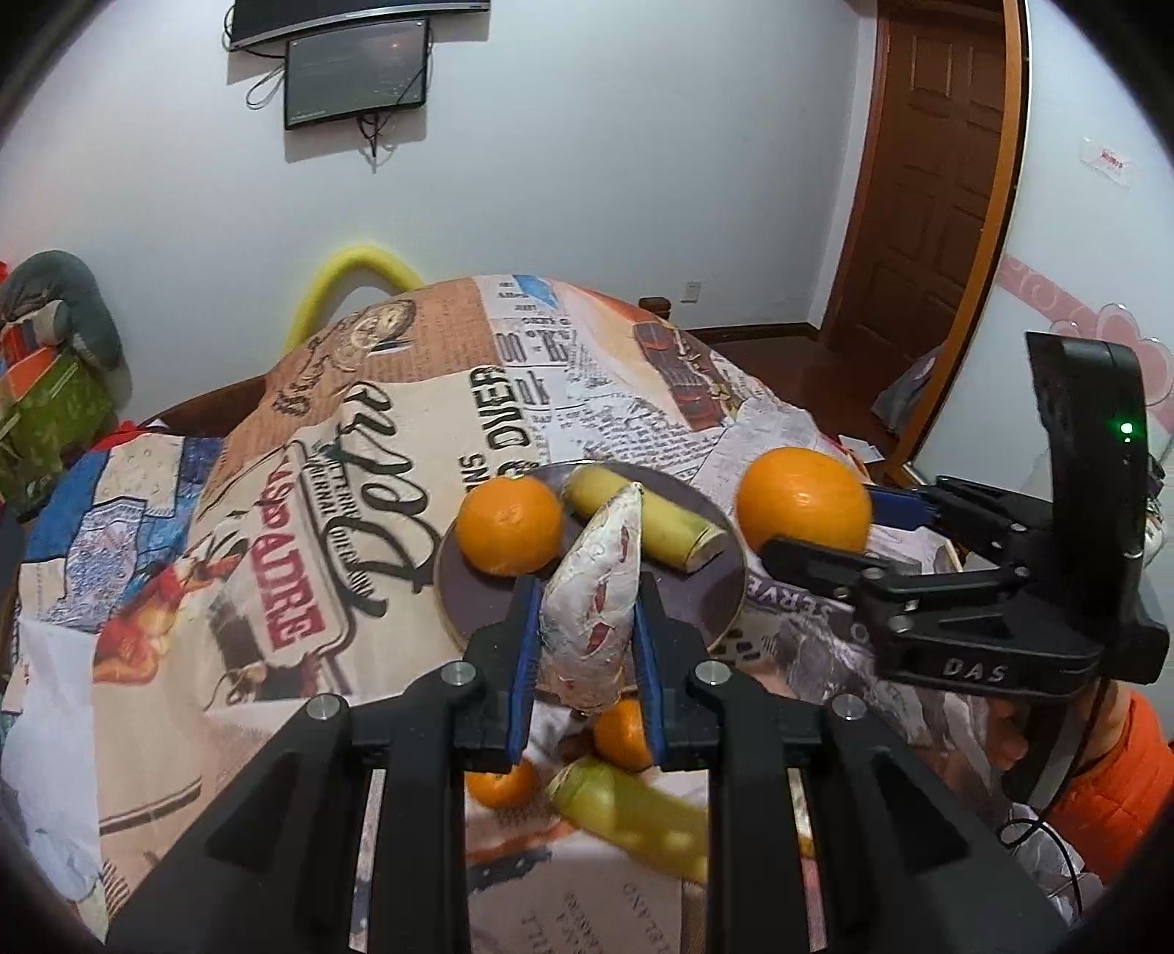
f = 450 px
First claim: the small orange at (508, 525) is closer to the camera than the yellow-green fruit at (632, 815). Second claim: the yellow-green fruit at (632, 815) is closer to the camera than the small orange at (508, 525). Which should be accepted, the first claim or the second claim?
the second claim
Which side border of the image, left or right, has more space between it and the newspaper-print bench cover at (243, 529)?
right
